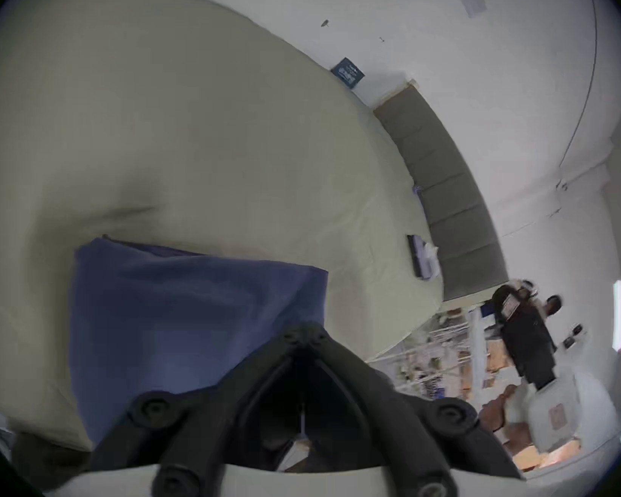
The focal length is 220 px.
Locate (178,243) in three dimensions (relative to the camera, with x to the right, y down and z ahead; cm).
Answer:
(-12.4, -0.3, 17.8)

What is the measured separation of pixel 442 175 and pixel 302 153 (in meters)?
0.743

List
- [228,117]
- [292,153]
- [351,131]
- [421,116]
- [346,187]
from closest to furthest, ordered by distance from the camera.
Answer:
[228,117]
[292,153]
[346,187]
[351,131]
[421,116]

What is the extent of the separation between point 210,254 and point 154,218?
0.065 metres

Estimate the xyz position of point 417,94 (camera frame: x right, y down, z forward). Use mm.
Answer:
(598, -838, 876)

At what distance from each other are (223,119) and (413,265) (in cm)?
63.8

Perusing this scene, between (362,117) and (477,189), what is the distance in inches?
23.05

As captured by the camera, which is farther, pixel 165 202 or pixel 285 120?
pixel 285 120

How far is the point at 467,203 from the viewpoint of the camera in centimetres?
71.9

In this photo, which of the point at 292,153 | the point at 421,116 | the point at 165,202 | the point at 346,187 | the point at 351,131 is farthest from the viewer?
the point at 421,116

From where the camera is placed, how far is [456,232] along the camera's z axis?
0.748 meters

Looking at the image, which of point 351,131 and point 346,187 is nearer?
point 346,187

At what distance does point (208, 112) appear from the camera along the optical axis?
24.3 cm

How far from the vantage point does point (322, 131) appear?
18.67 inches

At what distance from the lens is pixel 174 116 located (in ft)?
0.661

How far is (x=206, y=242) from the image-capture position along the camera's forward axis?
0.199 m

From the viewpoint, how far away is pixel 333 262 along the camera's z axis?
0.348 m

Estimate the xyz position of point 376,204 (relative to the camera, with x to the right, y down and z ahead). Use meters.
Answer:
(0.176, -0.115, 0.545)

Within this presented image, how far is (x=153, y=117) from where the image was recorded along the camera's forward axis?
18.0 cm

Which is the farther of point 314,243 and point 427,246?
point 427,246

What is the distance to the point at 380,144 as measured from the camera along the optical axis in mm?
792

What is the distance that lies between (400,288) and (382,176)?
367 millimetres

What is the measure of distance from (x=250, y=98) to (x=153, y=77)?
0.606 ft
